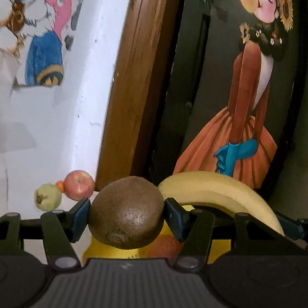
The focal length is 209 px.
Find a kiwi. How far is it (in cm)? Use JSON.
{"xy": [125, 214], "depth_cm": 12.1}
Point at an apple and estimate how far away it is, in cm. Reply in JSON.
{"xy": [78, 185], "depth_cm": 41.8}
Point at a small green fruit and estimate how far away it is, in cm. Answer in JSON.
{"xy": [47, 197], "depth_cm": 36.3}
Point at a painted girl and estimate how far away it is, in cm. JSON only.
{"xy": [237, 96], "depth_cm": 68.7}
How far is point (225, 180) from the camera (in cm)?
18.0
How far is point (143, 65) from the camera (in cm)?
40.1
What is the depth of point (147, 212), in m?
0.12
